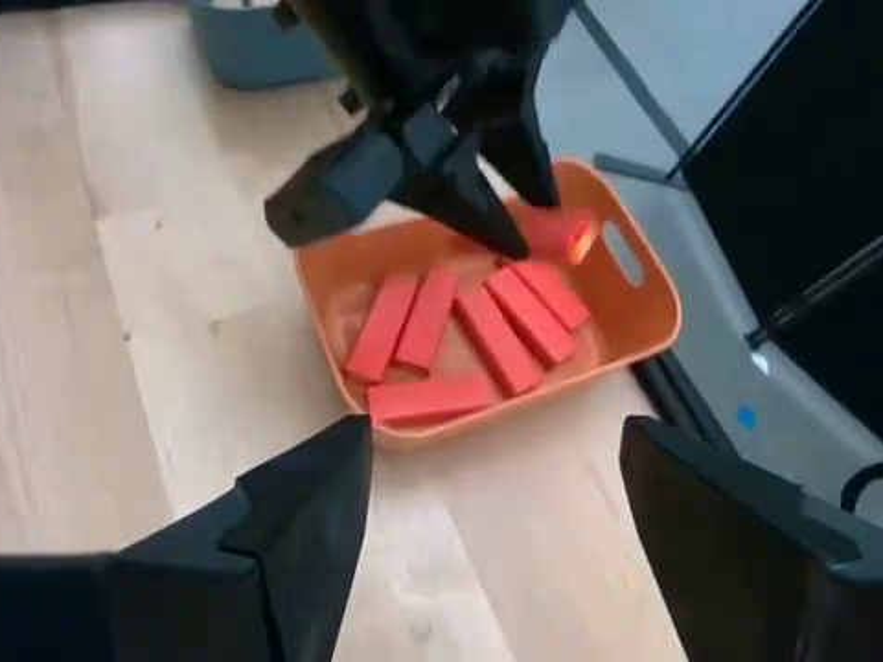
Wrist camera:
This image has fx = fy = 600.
[request] How far forward must the end effector still travel before its fingertips draw level with the orange bin at (630, 331)?
[reply] 26.7 centimetres or so.
[request] How far forward must the end effector still travel before its fingertips draw level with the red block at (372, 355)?
[reply] 24.1 centimetres or so.
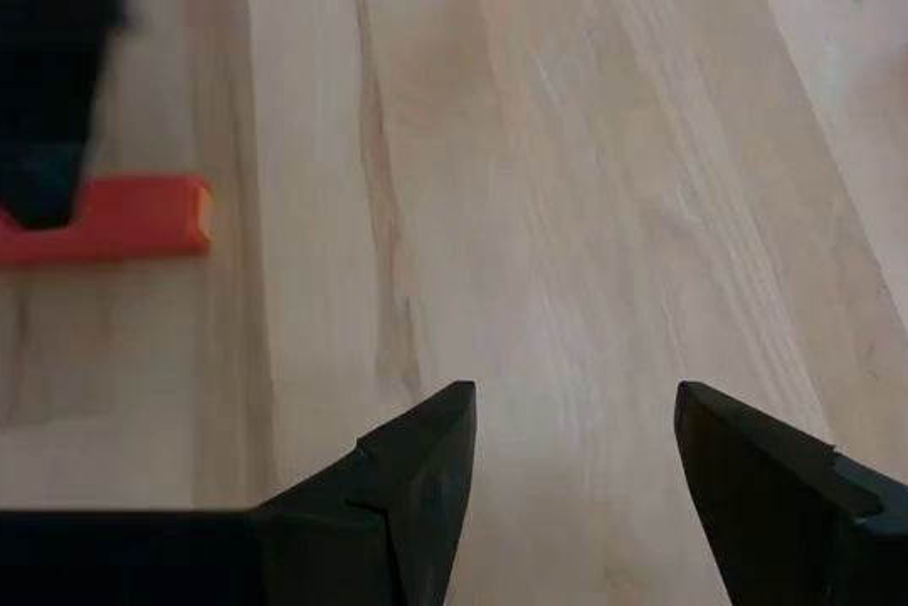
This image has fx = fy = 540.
[request] How far forward must the end effector still travel before its fingertips draw level with the red block at (143, 212)?
[reply] 7.8 centimetres or so.
